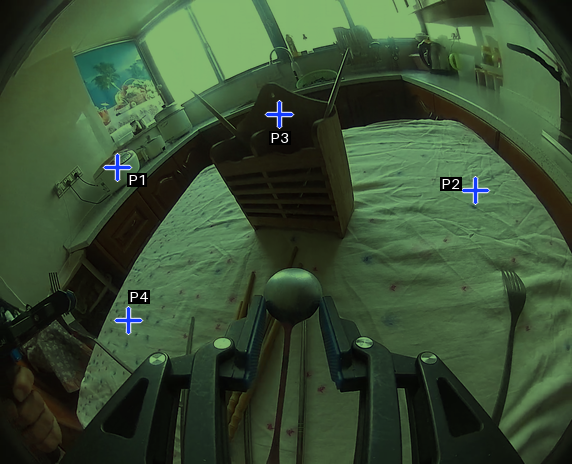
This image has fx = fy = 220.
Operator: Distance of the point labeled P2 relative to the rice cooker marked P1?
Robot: approx. 149.6 centimetres
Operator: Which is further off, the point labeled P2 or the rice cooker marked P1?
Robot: the rice cooker marked P1
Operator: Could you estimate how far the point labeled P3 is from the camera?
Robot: approx. 23.3 centimetres
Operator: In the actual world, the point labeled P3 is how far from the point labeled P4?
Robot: approx. 39.7 centimetres
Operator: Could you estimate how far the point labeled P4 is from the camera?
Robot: approx. 28.7 centimetres
